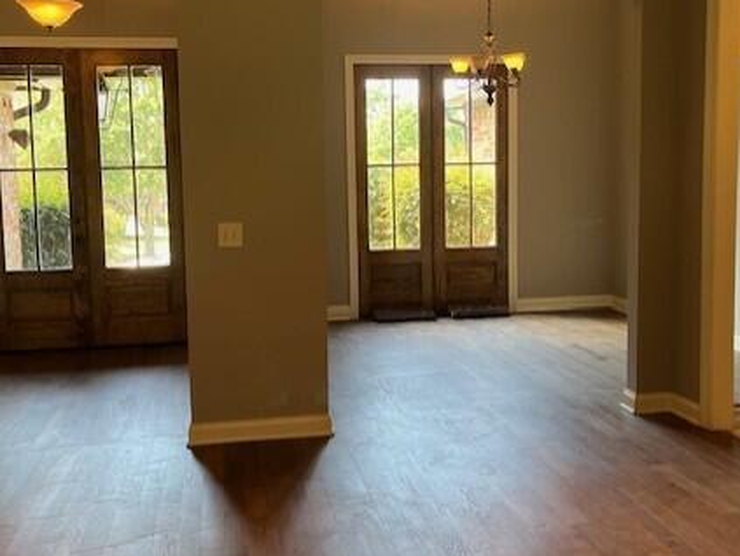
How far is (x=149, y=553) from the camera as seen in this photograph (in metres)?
2.92

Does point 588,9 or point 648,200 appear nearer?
point 648,200

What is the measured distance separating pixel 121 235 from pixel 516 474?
407 centimetres

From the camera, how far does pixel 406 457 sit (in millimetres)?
3862

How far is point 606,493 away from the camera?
3.41 metres

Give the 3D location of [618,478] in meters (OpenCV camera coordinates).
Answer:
(1.14, 0.92, 3.58)

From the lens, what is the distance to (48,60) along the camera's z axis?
19.8 ft

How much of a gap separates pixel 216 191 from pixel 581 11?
5.07m

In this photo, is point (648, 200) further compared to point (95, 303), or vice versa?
point (95, 303)

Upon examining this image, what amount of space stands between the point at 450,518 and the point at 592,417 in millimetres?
1583

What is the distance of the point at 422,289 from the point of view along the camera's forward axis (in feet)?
25.0

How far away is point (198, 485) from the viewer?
3550mm

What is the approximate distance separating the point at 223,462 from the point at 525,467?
1.47m

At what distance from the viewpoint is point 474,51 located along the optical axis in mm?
7364

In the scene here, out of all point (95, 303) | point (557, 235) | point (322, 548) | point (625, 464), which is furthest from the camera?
point (557, 235)

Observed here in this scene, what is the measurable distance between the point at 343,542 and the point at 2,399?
3.03m

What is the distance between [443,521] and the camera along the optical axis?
10.3ft

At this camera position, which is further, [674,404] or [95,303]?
[95,303]

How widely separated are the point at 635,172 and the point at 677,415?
141 cm

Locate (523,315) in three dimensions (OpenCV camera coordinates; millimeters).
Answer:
(1511, 364, 7557)

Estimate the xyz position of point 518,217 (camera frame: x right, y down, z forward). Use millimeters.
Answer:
(1488, -609, 7655)

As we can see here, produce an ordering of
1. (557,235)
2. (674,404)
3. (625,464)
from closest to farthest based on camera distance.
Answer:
1. (625,464)
2. (674,404)
3. (557,235)

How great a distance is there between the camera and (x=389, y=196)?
746 centimetres
